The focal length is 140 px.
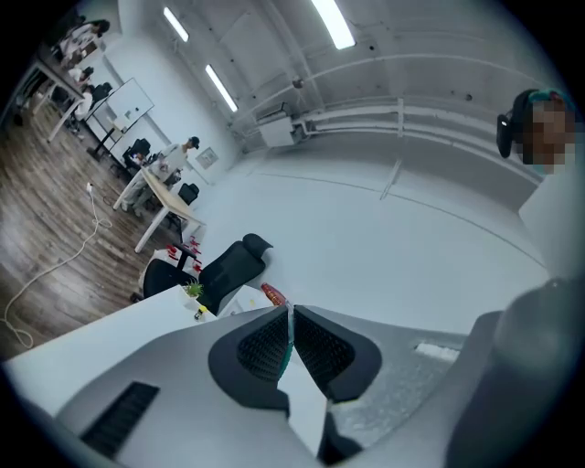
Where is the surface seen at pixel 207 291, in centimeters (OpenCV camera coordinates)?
(-68.5, 45.9, 100.6)

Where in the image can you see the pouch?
(289, 345)

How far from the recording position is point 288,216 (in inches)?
59.31

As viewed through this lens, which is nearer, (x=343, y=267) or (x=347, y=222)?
(x=343, y=267)

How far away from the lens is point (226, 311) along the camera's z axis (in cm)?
77.8

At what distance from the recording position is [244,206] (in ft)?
6.854

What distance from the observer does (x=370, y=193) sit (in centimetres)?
119.6

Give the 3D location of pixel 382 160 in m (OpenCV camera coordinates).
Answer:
(1.125, -0.927, 1.386)

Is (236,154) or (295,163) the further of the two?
(236,154)

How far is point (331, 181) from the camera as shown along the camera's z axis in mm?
1536

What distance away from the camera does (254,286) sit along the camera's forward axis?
1.170 metres

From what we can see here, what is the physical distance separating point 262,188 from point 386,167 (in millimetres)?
1765

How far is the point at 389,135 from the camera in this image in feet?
5.356

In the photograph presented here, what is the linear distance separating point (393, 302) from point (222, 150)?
5.213 meters

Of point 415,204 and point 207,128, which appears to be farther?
point 207,128

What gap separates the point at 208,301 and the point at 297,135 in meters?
2.796

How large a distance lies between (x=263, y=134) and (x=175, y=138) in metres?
2.665

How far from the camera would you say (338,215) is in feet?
3.997
